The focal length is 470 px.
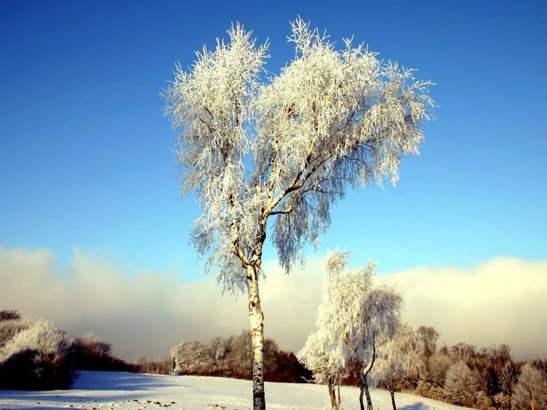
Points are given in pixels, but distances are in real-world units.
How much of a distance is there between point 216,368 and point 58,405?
201ft

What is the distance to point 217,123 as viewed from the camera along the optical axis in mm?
13034

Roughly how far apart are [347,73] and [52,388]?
2600 cm

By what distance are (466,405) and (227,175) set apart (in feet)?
175

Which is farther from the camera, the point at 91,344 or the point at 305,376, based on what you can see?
the point at 305,376

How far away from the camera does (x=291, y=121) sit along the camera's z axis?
518 inches

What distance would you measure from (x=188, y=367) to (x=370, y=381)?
44161 millimetres

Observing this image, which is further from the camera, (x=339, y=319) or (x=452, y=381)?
(x=452, y=381)

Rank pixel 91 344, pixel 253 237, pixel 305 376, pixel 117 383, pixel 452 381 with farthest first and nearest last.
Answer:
pixel 305 376 → pixel 91 344 → pixel 452 381 → pixel 117 383 → pixel 253 237

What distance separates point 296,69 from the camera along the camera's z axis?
12.9 metres

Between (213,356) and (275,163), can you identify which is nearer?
(275,163)

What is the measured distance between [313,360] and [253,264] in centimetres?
2719

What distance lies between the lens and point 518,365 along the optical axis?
53.2 meters

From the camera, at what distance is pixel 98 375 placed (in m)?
50.0

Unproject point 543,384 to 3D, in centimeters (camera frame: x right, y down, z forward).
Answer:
(2532, 1682, 4311)

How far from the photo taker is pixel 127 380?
4638 centimetres

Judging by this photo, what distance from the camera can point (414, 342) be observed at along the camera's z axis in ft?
203

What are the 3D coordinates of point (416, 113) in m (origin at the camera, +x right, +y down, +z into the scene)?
(4.03, -2.59, 13.04)

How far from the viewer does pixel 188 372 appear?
74929mm

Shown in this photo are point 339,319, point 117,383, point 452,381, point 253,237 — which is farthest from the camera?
point 452,381

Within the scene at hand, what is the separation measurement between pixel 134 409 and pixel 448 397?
49.7 m

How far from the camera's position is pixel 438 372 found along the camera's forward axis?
58989 millimetres

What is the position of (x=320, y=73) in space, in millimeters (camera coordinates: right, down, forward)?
(1278, -3560, 12647)
